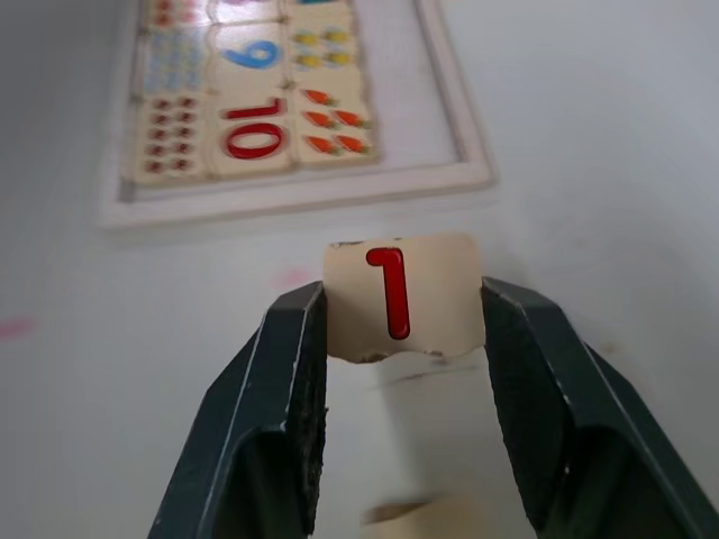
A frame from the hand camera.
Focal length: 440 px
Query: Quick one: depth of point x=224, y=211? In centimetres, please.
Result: From where the picture was taken, point x=224, y=211 is about 14.2cm away.
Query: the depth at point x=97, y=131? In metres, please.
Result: Point x=97, y=131 appears at a camera distance of 0.158m.
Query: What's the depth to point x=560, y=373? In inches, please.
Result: The camera sees point x=560, y=373 at a depth of 2.5in.
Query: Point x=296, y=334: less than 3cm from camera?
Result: No.
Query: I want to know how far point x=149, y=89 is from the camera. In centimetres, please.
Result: From the lens, point x=149, y=89 is about 16.2cm away.
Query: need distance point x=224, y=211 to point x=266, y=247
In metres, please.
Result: Between point x=224, y=211 and point x=266, y=247, the distance is 0.019m.
